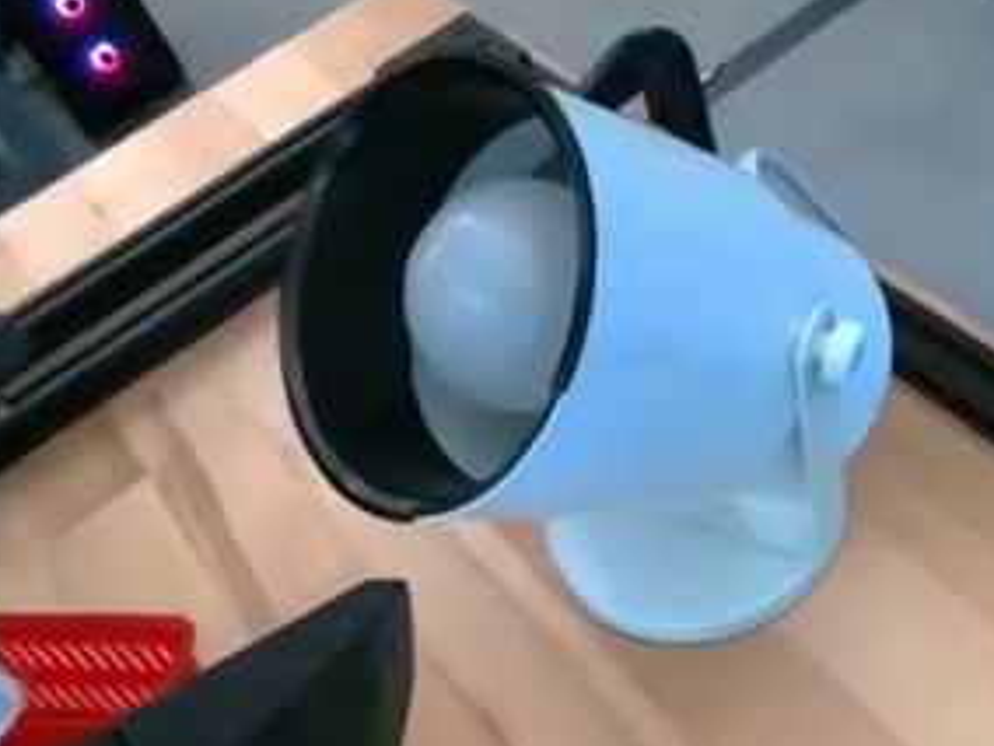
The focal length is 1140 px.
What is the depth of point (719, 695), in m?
0.358
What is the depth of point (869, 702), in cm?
34.5
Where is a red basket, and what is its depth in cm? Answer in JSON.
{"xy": [96, 667], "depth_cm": 37.6}
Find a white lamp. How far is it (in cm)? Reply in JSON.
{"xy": [586, 334], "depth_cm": 23.1}
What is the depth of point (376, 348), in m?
0.308
